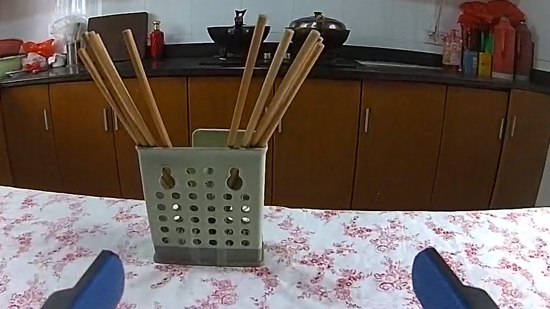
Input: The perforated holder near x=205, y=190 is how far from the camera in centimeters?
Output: Approximately 35.2 cm
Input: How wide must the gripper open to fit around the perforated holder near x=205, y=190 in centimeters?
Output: Approximately 12.7 cm
